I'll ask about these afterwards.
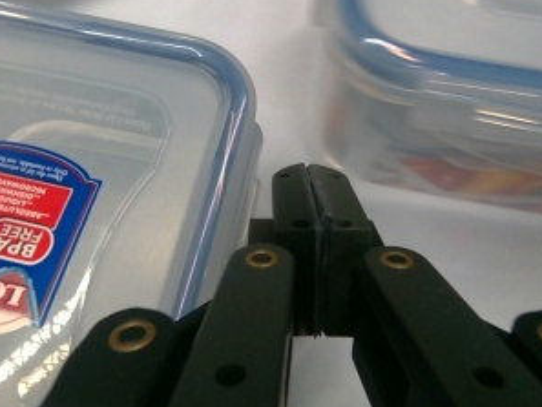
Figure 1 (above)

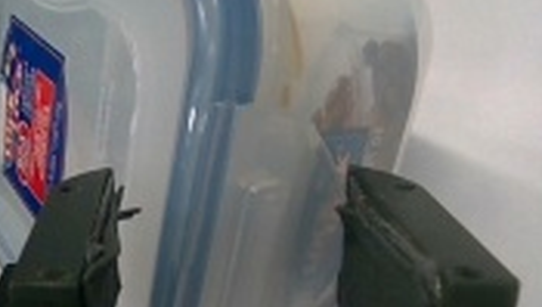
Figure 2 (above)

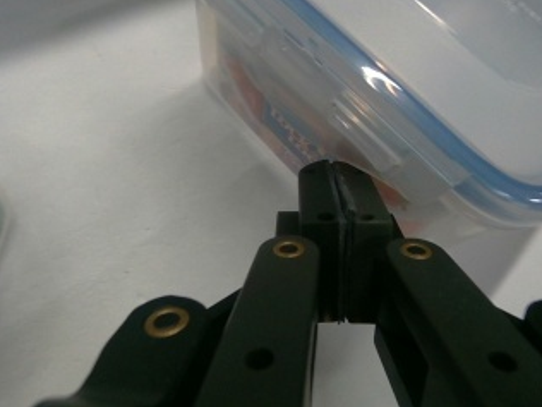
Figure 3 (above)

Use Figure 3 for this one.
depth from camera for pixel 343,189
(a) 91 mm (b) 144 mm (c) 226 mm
a
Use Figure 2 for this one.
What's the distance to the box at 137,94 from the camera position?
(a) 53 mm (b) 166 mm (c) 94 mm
c
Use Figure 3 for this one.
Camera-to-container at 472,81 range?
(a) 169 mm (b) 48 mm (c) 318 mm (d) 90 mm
a
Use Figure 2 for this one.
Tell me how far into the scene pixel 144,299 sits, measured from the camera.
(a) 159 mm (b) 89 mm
b
